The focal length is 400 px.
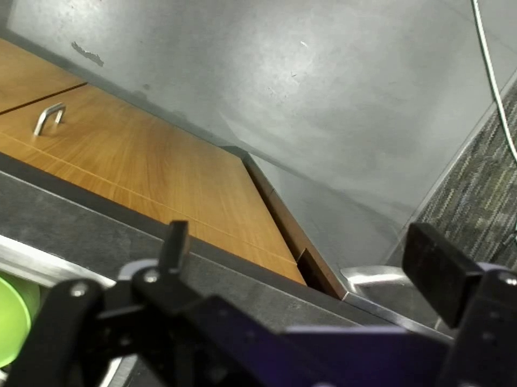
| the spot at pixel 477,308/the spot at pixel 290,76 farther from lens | the spot at pixel 290,76 |
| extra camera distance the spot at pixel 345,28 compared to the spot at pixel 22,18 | 16.0 centimeters |
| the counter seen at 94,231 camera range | 33.9 centimeters |
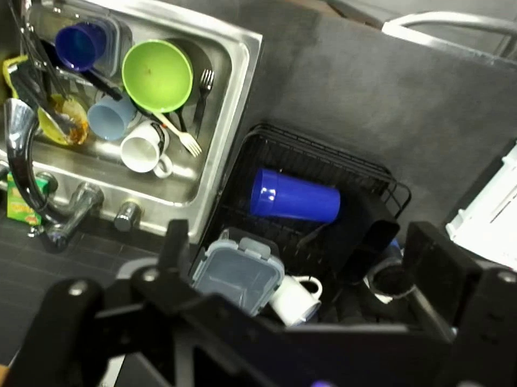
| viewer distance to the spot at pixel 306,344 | 9.0 centimeters |
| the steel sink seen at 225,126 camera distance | 75.7 centimeters |
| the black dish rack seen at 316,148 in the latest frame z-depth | 78.5 centimeters |
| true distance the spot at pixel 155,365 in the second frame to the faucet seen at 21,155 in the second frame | 72.5 centimeters |
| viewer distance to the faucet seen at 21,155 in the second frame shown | 69.5 centimeters |
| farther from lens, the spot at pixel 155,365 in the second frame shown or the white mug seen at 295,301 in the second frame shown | the white mug seen at 295,301 in the second frame shown |
